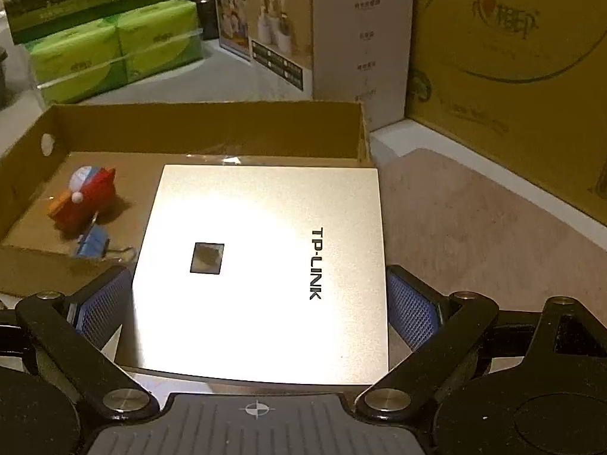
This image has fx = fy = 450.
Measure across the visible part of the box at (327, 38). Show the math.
Actual span ≈ 17.4 cm
Edge pixels: (250, 33), (409, 44)
Span in the image = √((409 - 250)² + (44 - 33)²) = 159 px
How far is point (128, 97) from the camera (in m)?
0.601
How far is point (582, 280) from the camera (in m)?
0.283
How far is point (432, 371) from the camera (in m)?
0.064
